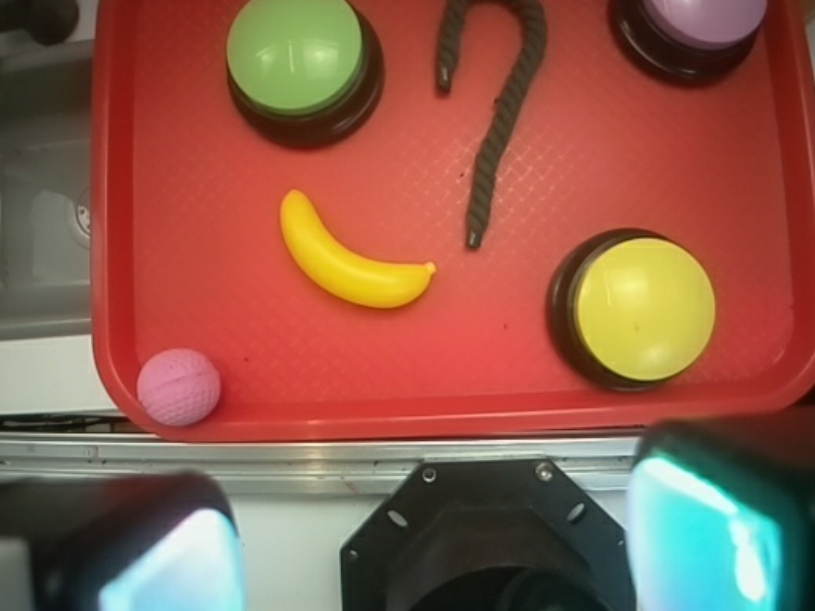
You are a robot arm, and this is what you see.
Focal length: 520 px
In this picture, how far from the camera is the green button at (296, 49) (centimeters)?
26.6 centimeters
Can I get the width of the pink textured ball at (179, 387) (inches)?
1.6 inches
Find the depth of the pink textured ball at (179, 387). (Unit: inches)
10.5 inches
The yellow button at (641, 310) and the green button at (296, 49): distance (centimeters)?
22.4 centimeters
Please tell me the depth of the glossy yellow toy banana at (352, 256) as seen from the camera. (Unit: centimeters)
28.7 centimeters
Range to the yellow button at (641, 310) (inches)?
10.3 inches
